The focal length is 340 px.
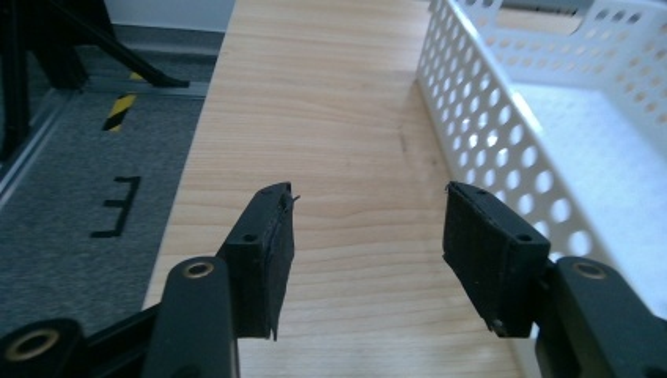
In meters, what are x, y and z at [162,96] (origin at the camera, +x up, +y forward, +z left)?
(0.337, 1.240, 0.624)

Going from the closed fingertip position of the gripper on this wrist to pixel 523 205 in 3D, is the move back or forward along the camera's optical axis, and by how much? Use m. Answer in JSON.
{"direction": "forward", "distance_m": 0.038}

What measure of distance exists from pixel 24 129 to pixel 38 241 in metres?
0.398

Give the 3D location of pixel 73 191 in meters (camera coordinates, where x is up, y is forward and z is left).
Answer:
(-0.006, 0.942, 0.726)

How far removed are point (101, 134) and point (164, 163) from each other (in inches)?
9.76

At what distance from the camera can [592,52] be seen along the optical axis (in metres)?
0.312

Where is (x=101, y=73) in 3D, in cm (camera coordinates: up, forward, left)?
(43.7, 127.7, 87.6)

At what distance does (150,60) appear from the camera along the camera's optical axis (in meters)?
1.351

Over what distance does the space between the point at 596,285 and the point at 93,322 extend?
926 mm

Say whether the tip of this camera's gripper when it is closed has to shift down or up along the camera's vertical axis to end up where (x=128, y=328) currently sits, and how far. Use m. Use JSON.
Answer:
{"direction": "down", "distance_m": 0.018}

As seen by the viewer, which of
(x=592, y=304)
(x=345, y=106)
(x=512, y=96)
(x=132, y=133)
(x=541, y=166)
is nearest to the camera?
(x=592, y=304)

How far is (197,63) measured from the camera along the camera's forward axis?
137.2 cm

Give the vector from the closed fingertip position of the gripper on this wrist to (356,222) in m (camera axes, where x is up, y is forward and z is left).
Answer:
(-0.013, 0.093, -0.004)

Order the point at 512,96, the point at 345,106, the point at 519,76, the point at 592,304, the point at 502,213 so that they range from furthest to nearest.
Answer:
the point at 519,76 → the point at 345,106 → the point at 512,96 → the point at 502,213 → the point at 592,304

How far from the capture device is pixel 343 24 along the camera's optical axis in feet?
1.235

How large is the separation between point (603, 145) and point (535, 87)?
8.4cm

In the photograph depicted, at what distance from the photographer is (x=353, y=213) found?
0.210 meters

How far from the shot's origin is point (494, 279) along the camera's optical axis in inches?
3.03

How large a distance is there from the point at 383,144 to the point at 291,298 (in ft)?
0.440

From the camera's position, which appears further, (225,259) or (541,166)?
(541,166)

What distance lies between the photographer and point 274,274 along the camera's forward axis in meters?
0.079

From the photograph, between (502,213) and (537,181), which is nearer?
(502,213)

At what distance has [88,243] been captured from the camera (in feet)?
2.788

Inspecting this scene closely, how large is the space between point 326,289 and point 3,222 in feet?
3.540

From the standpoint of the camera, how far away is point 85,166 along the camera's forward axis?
1.001m

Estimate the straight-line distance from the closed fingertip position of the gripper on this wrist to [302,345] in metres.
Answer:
0.083

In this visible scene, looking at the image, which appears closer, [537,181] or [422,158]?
[537,181]
